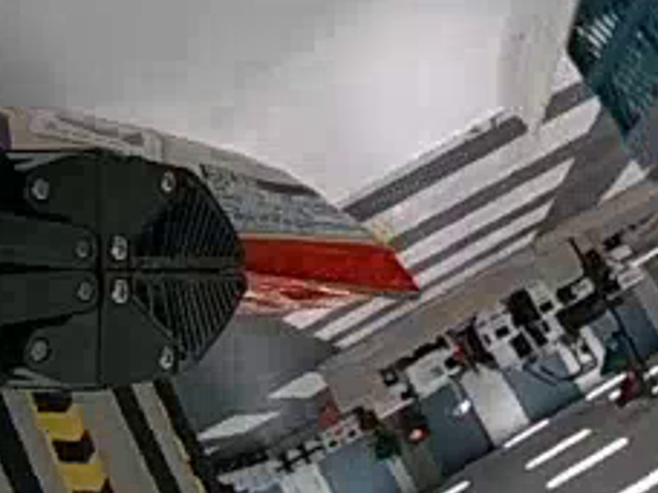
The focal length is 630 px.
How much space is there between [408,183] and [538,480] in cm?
703.0

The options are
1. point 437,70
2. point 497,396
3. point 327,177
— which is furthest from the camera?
point 497,396

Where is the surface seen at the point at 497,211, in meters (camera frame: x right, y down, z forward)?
(1.203, -0.249, 4.347)

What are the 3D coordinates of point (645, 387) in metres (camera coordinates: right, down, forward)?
(3.170, 1.428, 5.836)

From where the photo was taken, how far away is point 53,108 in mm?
361

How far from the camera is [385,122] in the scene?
0.55 meters

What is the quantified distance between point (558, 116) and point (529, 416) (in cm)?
1132.7

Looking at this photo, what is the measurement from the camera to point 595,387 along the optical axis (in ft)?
41.91

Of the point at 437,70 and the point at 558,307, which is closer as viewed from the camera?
the point at 437,70

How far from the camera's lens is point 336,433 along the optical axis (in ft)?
45.05

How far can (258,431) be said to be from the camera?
9.32m

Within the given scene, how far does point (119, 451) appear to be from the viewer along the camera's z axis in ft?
8.20

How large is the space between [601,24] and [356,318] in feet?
16.10

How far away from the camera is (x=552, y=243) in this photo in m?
6.44

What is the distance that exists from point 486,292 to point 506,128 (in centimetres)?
451.8

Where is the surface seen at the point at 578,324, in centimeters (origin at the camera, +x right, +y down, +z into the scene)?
(397.9, 124.4, 948.9)

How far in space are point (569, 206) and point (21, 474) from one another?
505.9 cm

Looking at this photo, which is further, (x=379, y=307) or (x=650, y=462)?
(x=650, y=462)

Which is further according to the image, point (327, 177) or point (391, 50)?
point (327, 177)

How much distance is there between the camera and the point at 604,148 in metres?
4.21

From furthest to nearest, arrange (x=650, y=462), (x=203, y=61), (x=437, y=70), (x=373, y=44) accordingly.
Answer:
(x=650, y=462), (x=437, y=70), (x=373, y=44), (x=203, y=61)

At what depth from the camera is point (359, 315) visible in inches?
207.49

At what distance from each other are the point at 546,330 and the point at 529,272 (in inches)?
98.60
